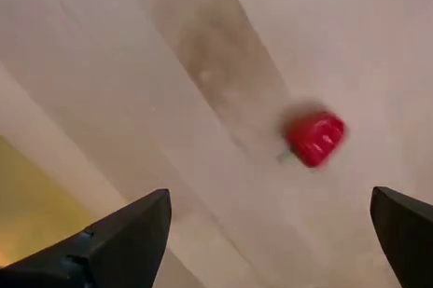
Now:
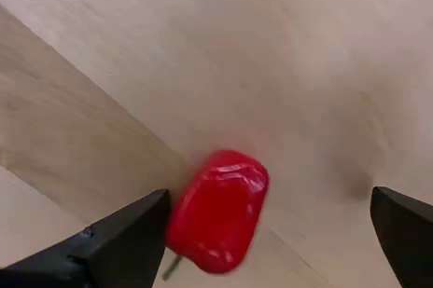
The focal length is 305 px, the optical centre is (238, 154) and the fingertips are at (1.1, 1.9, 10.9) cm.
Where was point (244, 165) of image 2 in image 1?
[332, 119]
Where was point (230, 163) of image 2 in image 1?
[326, 116]
